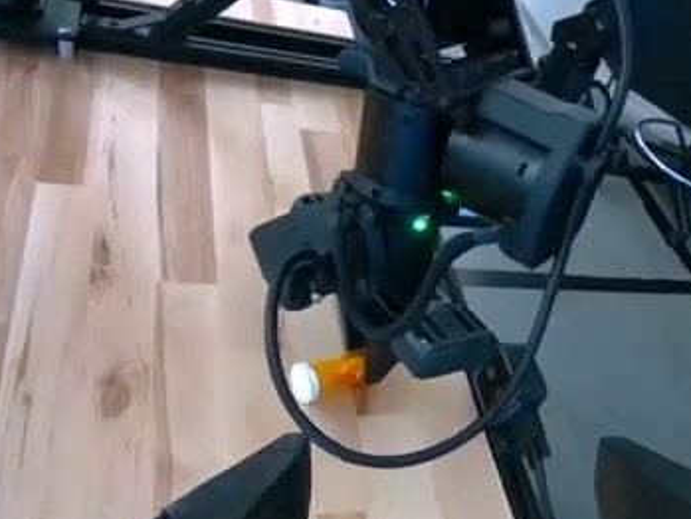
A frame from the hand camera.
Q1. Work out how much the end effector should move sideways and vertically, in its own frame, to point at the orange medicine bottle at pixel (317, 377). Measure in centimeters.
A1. The in-plane displacement from the gripper axis to the orange medicine bottle at pixel (317, 377) amounts to 7.4 centimeters to the left and 11.0 centimeters down.

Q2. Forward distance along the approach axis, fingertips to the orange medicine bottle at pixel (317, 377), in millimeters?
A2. The orange medicine bottle at pixel (317, 377) is 315 millimeters ahead.

